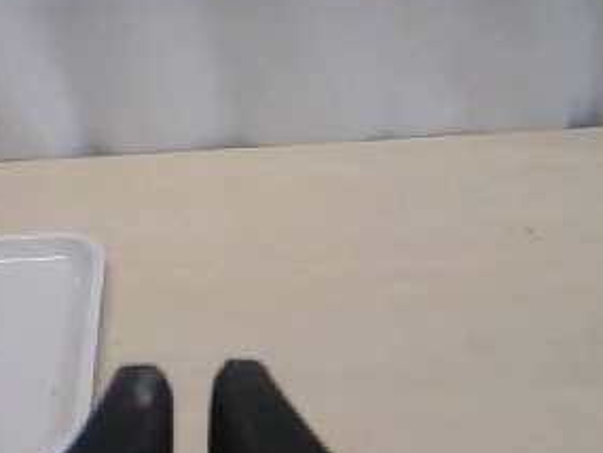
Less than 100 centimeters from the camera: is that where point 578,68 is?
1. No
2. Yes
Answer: 2. Yes
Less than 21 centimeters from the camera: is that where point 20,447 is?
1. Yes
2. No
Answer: 2. No
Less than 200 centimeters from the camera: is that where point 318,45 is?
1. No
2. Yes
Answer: 2. Yes
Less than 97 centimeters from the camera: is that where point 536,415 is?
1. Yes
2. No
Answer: 1. Yes
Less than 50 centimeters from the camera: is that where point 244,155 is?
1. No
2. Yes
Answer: 1. No
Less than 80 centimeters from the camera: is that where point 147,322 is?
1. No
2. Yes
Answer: 2. Yes
